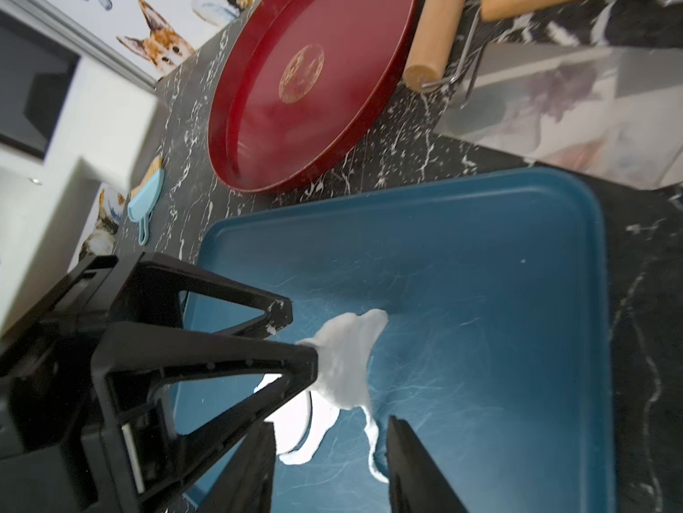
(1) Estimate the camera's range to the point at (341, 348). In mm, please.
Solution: Around 173 mm.
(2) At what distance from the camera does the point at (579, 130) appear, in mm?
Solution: Around 184 mm.
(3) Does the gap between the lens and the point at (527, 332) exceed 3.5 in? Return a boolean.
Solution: True
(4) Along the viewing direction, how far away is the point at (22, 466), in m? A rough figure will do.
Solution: Around 0.09 m.
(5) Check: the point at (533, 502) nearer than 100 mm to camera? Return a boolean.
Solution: False
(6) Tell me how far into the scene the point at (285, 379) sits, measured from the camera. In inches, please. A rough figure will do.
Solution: Around 6 in.
